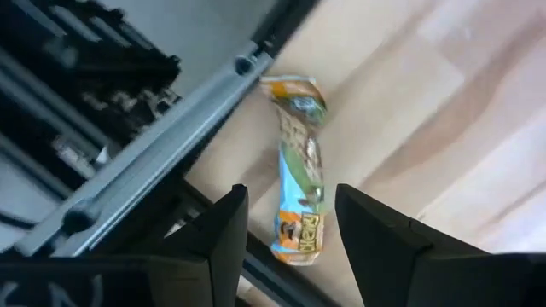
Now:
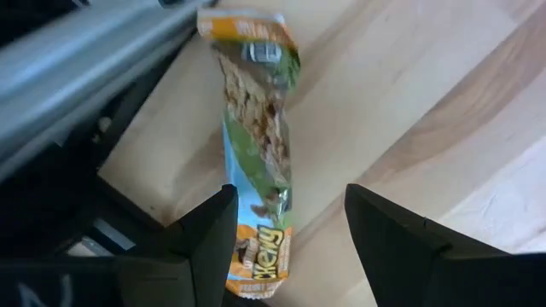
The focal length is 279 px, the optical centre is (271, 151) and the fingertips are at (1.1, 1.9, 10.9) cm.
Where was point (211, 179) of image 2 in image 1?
[263, 180]
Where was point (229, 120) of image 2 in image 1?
[283, 145]
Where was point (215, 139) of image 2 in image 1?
[266, 154]
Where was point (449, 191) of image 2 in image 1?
[430, 188]
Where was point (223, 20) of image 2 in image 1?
[277, 83]
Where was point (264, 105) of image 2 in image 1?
[305, 135]
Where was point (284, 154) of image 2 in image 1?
[318, 164]
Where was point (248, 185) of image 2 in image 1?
[296, 185]
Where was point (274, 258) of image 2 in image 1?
[313, 235]
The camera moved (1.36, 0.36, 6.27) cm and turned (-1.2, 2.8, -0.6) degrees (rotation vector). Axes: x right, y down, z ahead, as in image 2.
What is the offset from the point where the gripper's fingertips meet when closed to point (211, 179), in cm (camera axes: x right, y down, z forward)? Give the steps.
Same point in image 1: (263, 180)
Lens distortion: small
With the camera's turn undone = (263, 180) rotated by (1.2, -2.8, 0.6) degrees = (249, 174)
Parallax in x = 249 - 211 = 38 px
Pixels from centre = 249 - 271 = -22 px
Depth = (focal length · move right - pixels from centre · move ahead) / parallax = (279 · 1.36 - (-22) · 6.27) / 38 = (379.44 - (-137.94)) / 38 = 517.38 / 38 = 13.6 cm
Right of the camera = (x - centre x) · depth / focal length = (211 - 271) · 13.6 / 279 = -2.9 cm
Down from the camera = (y - centre y) · depth / focal length = (179 - 151) · 13.6 / 279 = 1.4 cm
Offset = (right, down, depth) - fingertips = (-2.9, 1.4, 13.6) - (1.1, 1.9, 10.9) = (-4.0, -0.5, 2.7) cm
Between the fingers? no
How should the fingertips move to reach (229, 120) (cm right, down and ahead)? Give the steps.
Same point in image 1: (283, 145)
Lens distortion: small
With the camera's turn undone = (283, 145) rotated by (1.2, -2.8, 0.6) degrees = (269, 139)
Parallax in x = 269 - 229 = 40 px
Pixels from centre = 269 - 271 = -2 px
Depth = (focal length · move right - pixels from centre · move ahead) / parallax = (279 · 1.36 - (-2) · 6.27) / 40 = (379.44 - (-12.54)) / 40 = 391.98 / 40 = 9.8 cm
Right of the camera = (x - centre x) · depth / focal length = (229 - 271) · 9.8 / 279 = -1.5 cm
Down from the camera = (y - centre y) · depth / focal length = (120 - 151) · 9.8 / 279 = -1.1 cm
Offset = (right, down, depth) - fingertips = (-1.5, -1.1, 9.8) - (1.1, 1.9, 10.9) = (-2.6, -3.0, -1.1) cm
Between the fingers? no
